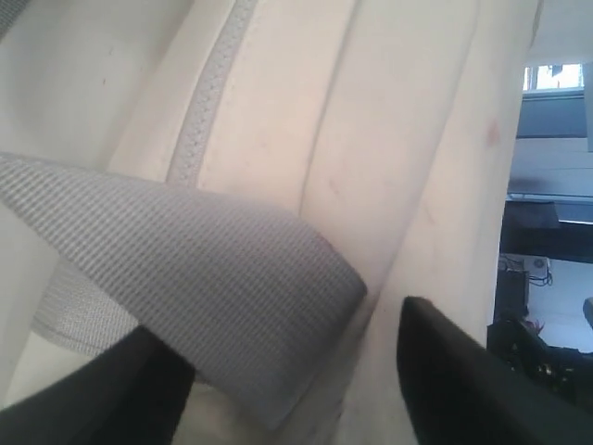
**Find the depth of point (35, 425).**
~62 millimeters.

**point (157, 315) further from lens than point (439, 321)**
Nope.

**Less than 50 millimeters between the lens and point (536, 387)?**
Nope.

